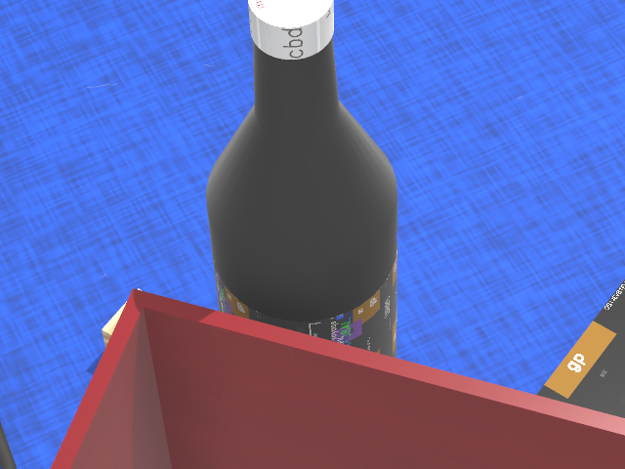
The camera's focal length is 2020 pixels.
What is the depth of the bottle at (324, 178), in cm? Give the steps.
True size ≈ 7.3 cm
Endpoints: (209, 178), (395, 178)
Size in the image = 395 − 209 = 186 px
Distance from the camera = focal length × true size ÷ size in the image = 2020 × 7.3 ÷ 186 = 79.3 cm
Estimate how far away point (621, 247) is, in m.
1.006
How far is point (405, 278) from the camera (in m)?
0.998
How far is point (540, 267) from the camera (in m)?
1.000
